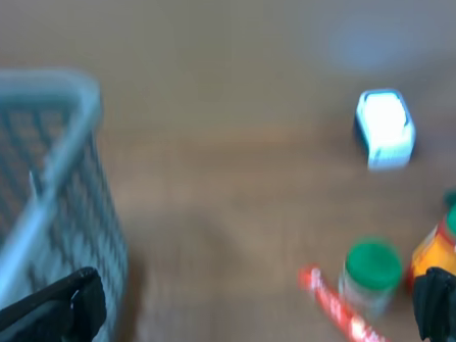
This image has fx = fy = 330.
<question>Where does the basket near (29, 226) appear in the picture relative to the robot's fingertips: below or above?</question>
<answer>above</answer>
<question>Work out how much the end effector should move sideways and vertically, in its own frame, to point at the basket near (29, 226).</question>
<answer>15.9 centimetres left, then 6.1 centimetres down</answer>
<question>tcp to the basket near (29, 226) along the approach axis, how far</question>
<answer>11.1 centimetres</answer>
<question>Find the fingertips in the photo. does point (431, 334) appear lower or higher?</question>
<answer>lower</answer>
